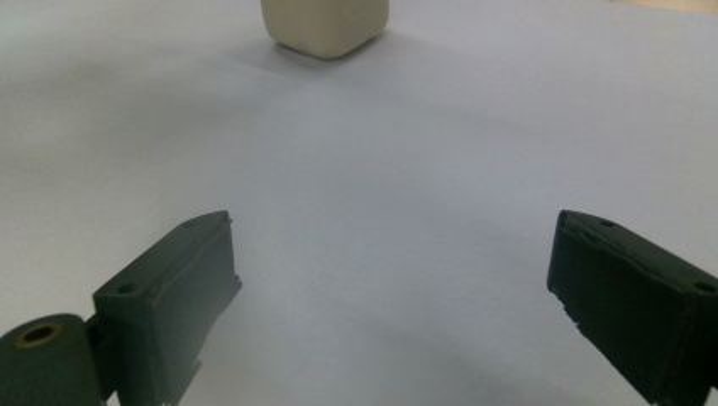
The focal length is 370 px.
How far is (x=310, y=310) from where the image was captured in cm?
14.6

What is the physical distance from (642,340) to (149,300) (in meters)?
0.09

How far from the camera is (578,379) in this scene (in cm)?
12.4

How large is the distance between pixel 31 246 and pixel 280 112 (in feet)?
0.48

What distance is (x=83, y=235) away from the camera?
17.8 cm

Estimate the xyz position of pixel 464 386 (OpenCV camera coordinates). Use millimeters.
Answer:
(36, 63, 125)

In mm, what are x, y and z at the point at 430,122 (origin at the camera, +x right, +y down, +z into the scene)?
(43, -48, 221)

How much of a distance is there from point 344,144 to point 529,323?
0.427ft

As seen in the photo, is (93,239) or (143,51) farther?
(143,51)

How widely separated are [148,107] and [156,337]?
0.24 metres

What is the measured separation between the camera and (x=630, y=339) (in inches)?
2.80

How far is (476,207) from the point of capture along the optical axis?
0.578ft

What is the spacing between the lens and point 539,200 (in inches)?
6.96

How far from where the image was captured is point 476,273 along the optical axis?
15.3cm

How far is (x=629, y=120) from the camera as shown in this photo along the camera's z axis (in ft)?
0.70

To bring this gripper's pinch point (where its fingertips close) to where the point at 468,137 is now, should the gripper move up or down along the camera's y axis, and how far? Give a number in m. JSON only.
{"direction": "up", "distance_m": 0.043}

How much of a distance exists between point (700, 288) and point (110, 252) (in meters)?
0.20

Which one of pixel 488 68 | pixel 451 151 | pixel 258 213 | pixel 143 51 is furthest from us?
pixel 143 51

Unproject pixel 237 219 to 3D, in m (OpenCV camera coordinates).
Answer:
(-0.059, 0.008, 0.179)

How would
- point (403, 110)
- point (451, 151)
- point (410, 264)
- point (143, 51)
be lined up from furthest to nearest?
1. point (143, 51)
2. point (403, 110)
3. point (451, 151)
4. point (410, 264)

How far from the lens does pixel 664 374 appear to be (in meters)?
0.06

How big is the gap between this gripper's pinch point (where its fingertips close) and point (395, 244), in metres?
0.05

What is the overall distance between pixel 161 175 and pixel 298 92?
0.10m

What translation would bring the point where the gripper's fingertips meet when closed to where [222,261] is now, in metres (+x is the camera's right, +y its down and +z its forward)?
(-0.041, 0.007, -0.025)

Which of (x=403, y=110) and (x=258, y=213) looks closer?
(x=258, y=213)

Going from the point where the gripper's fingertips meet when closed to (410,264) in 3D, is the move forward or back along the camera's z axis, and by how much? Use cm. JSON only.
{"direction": "forward", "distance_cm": 4.5}
